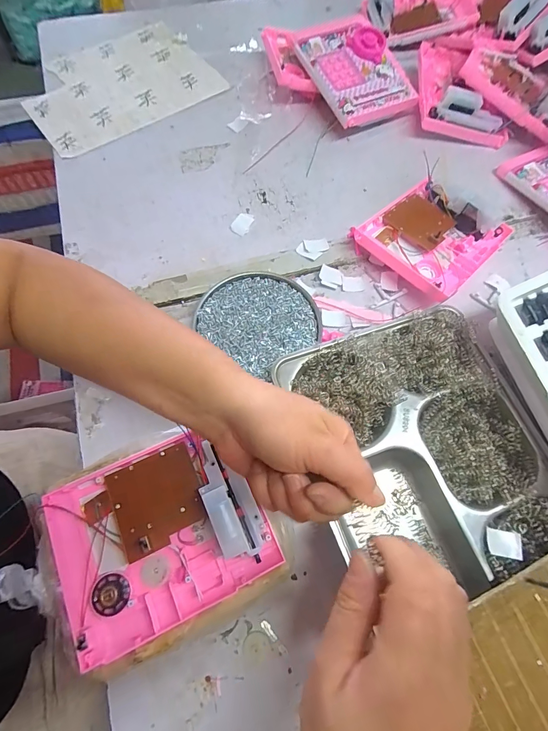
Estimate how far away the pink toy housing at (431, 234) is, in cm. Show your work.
Endpoints: (349, 235), (513, 230)
Real size ≈ 19.8 cm
Apparent size = √((513 − 349)² + (235 − 230)²) = 164 px
Focal length ≈ 360 px
Distance from the camera = focal length × real size ÷ apparent size = 360 × 19.8 ÷ 164 = 43.5 cm
